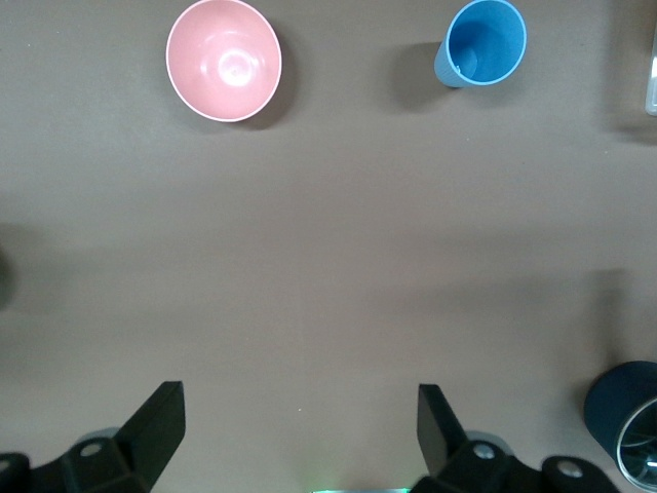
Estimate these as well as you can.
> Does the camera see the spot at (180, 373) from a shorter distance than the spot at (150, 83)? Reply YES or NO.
NO
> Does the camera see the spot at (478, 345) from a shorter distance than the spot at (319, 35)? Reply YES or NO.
NO
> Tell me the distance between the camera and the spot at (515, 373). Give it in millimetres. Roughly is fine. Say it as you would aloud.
six hundred thirteen millimetres
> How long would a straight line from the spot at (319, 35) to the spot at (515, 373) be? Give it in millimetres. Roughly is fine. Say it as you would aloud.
five hundred sixty-six millimetres
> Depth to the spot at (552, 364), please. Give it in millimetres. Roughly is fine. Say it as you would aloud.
six hundred nine millimetres
